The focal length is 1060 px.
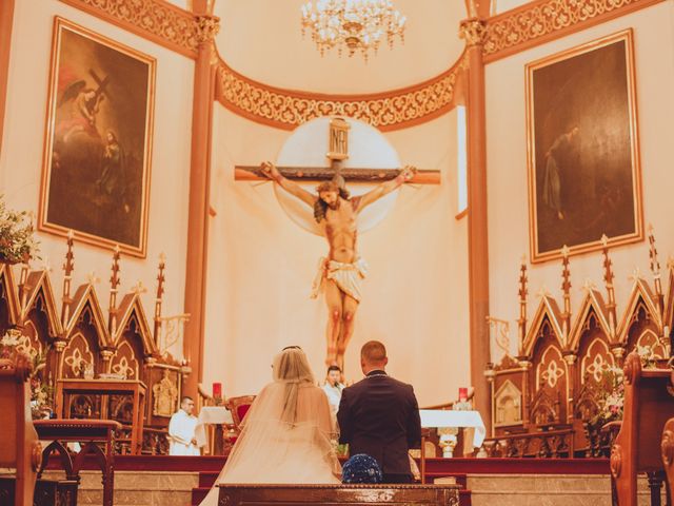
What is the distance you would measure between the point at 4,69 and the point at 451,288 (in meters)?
7.62

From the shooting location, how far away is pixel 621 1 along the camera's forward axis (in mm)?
15336

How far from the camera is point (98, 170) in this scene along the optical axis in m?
15.2

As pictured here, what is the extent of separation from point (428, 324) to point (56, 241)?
20.6ft

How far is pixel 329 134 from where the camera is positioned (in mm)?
16984

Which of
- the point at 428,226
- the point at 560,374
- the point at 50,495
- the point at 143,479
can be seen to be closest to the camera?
the point at 50,495

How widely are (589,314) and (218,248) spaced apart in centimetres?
627

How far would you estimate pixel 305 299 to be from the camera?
1811cm

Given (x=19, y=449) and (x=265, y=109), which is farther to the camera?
(x=265, y=109)

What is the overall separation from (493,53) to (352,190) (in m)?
3.11

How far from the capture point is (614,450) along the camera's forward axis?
658 centimetres

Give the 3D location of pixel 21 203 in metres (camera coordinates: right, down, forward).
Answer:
(-4.21, -0.65, 14.09)

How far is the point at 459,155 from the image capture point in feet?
55.5

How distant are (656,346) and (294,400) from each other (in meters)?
7.17

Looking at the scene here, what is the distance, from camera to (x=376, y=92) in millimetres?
18875

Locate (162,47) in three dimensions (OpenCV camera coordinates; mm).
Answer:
(-2720, -3196, 16484)

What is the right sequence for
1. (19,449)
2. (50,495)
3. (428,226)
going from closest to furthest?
(19,449) → (50,495) → (428,226)

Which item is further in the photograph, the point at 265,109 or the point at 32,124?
the point at 265,109

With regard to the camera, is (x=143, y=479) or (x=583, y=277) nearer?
(x=143, y=479)

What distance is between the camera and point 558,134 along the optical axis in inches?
618

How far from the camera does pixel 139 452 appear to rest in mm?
12594

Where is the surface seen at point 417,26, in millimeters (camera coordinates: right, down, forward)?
(1398, -3919, 18328)

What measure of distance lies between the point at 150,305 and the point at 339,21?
192 inches
